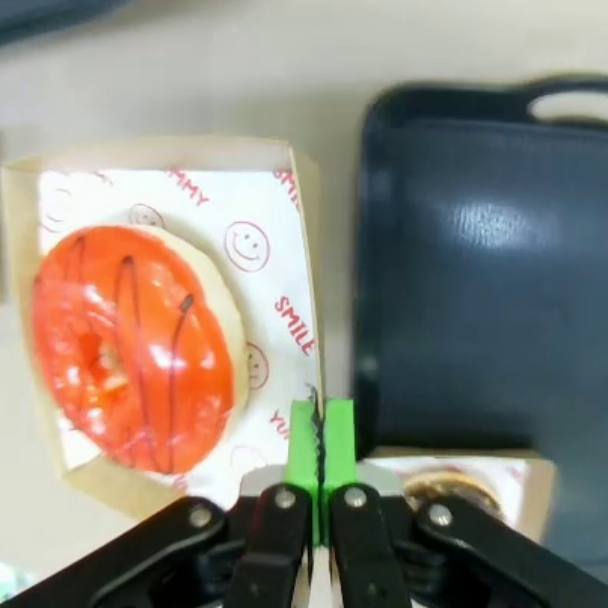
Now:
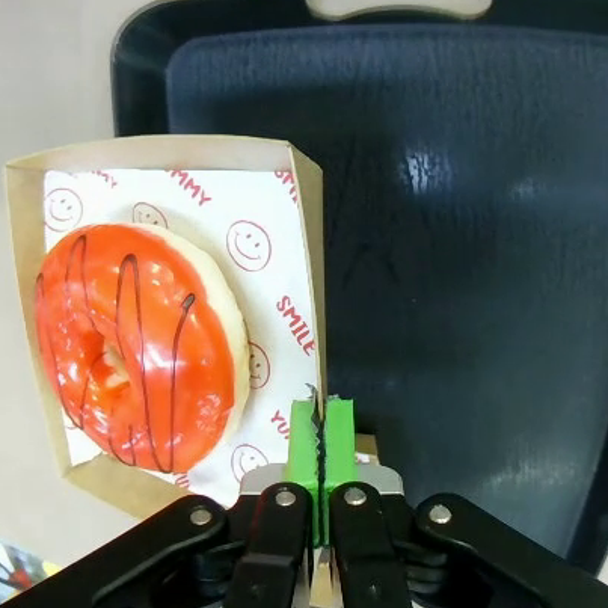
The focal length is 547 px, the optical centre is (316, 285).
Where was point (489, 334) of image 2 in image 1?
out of view
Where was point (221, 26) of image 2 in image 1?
[450, 112]
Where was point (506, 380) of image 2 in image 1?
out of view
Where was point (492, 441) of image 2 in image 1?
out of view
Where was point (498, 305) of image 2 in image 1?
out of view
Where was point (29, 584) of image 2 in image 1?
out of view
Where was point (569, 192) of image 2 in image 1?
out of view
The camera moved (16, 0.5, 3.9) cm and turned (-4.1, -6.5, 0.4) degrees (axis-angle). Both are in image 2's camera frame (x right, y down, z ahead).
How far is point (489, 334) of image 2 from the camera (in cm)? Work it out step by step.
Same point in image 1: out of view, so can't triangulate
Estimated depth ≈ 27.3 cm
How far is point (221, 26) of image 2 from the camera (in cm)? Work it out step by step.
Same point in image 1: (450, 112)
Lens distortion: too large to triangulate
Estimated depth ≈ 25.0 cm
